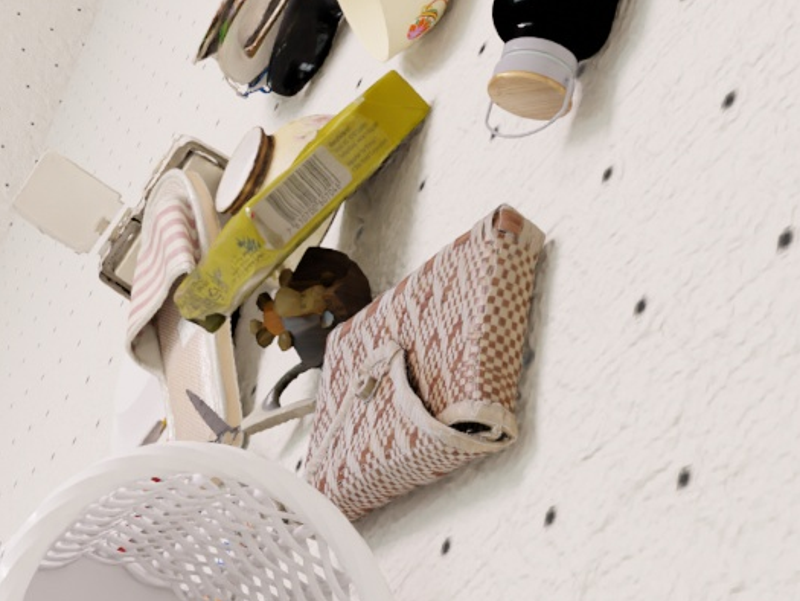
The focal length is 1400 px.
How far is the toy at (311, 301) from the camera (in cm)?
86.1
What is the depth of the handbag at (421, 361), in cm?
70.2
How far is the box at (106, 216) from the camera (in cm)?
118.3
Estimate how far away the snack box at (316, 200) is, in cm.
89.0
